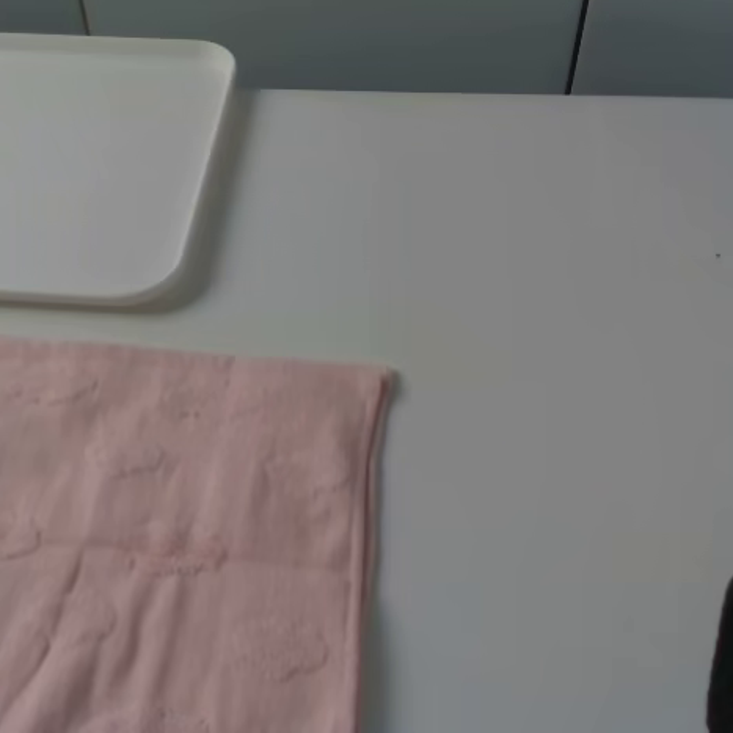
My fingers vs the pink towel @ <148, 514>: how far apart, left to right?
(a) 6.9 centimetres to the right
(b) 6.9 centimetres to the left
(b)

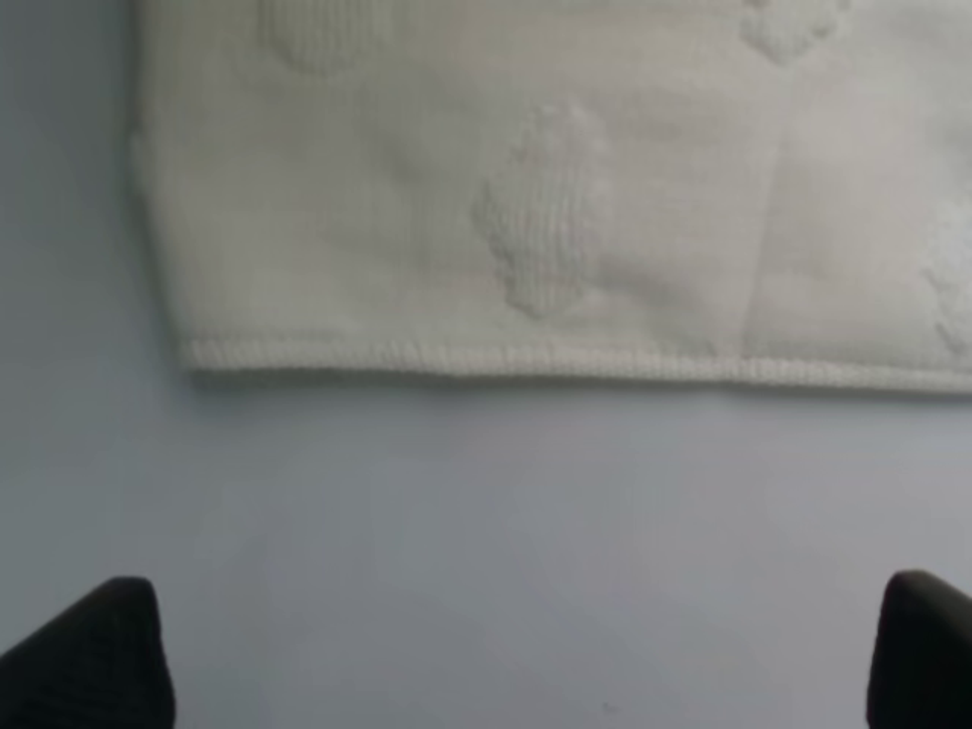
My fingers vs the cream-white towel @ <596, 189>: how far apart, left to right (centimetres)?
2.0 centimetres to the right

